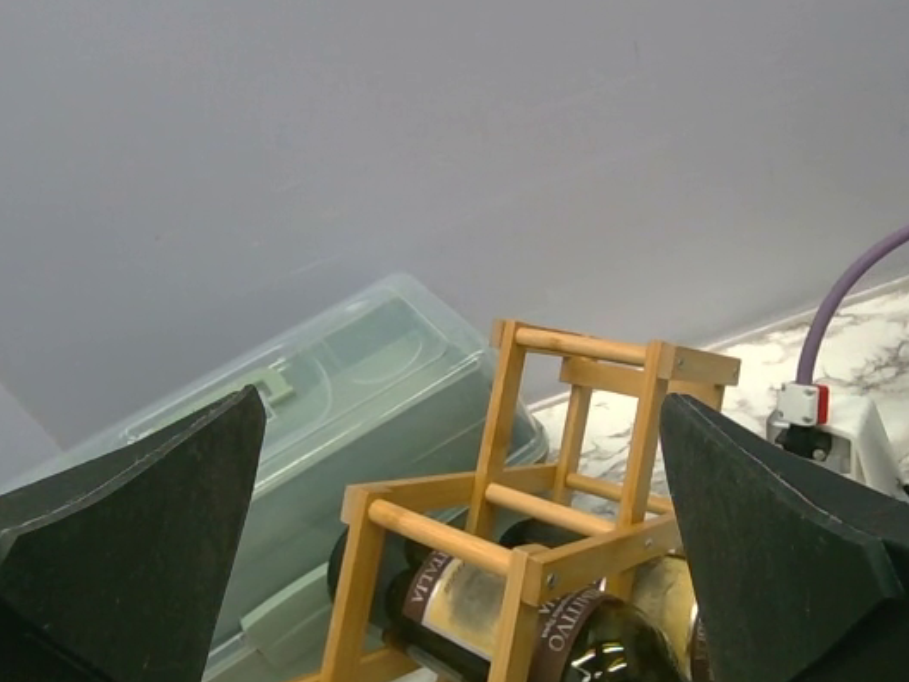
Question: Where would you grab the rack seen at 660,367, its left or right side, to pull it in toward the middle of the image?
Answer: left

Question: Relative to the wine bottle seen at 663,591, is a leftward gripper move in the camera view a move toward or away from it?
Answer: away from

Question: Which way should the camera pan to bring the wine bottle seen at 663,591 to the middle of the frame: left or right?
Answer: right

